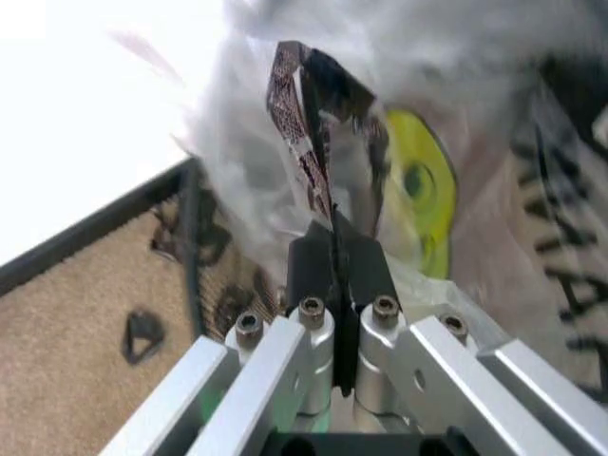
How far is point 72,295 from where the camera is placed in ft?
1.59

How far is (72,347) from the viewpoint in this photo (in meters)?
0.46

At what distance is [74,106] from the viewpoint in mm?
332

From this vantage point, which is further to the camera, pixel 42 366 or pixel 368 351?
pixel 42 366

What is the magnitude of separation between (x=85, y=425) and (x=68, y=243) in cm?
20.6

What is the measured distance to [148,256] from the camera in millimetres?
512

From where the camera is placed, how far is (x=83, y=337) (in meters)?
0.47

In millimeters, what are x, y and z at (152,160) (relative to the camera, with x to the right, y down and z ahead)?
(-218, -76, 448)

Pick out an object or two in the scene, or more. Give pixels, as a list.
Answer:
- bag (247,161)

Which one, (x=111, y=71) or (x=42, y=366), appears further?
(x=42, y=366)

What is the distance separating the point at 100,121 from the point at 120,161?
6.7 centimetres

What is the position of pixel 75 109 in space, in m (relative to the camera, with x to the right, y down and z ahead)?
(-0.248, -0.098, 0.335)

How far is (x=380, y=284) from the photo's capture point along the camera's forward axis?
103 mm

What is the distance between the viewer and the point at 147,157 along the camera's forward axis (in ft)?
1.44

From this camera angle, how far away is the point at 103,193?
1.460ft

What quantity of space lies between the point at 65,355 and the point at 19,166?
0.746 feet

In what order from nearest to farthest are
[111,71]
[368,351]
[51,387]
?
1. [368,351]
2. [111,71]
3. [51,387]

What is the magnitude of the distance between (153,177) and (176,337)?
7.50 inches
